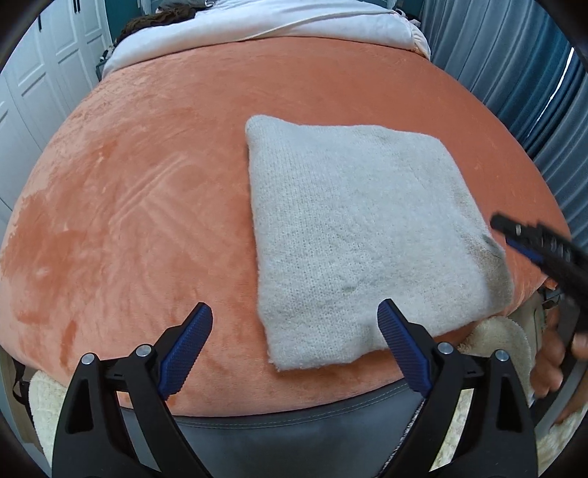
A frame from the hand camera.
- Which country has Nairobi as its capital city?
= Kenya
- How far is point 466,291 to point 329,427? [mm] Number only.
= 181
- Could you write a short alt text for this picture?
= A folded, light-coloured knitted fabric lies on a plush orange cover, with black and blue gripper fingers in front of it.
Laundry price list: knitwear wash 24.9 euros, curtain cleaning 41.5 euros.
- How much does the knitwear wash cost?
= 24.9 euros
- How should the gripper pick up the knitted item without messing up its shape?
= Pinch it gently through all its layers and lift slowly so that it stays folded.
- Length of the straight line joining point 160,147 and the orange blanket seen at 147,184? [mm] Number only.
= 76
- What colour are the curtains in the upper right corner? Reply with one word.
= Blue
